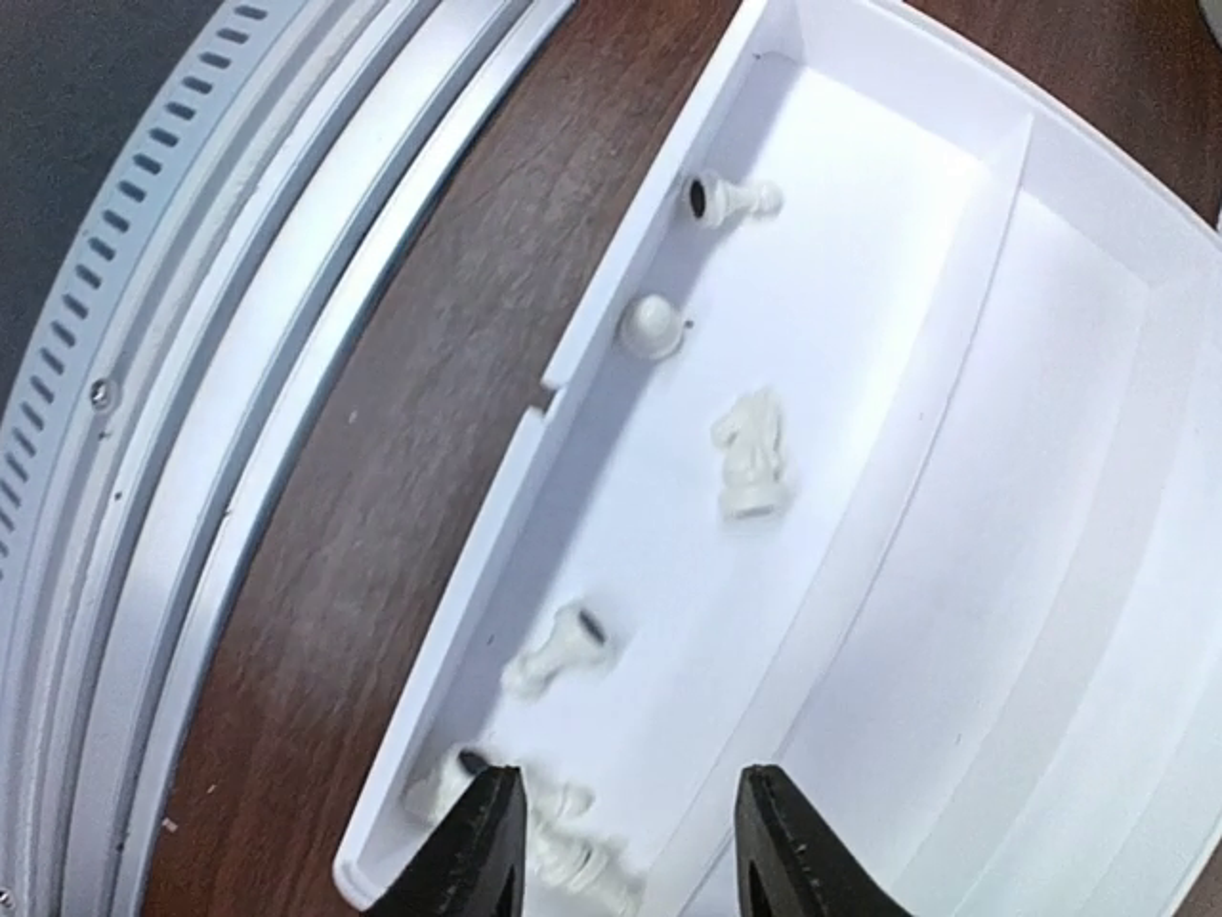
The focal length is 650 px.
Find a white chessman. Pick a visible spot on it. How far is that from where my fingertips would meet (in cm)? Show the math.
Where the fingertips would meet: pixel (631, 801), depth ≈ 9.2 cm
White chessman: pixel (753, 488), depth ≈ 16.7 cm
Ahead = object depth - fingertip depth = 16.7 - 9.2 = 7.5 cm
Right of the fingertips ≈ 3.3 cm
Down from the fingertips ≈ -4.6 cm
Distance = √(ahead² + right² + down²) = √(7.5² + 3.3² + (-4.6)²) = 9.4 cm
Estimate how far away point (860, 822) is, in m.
0.17
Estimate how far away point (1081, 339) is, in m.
0.17
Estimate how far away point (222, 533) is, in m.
0.17
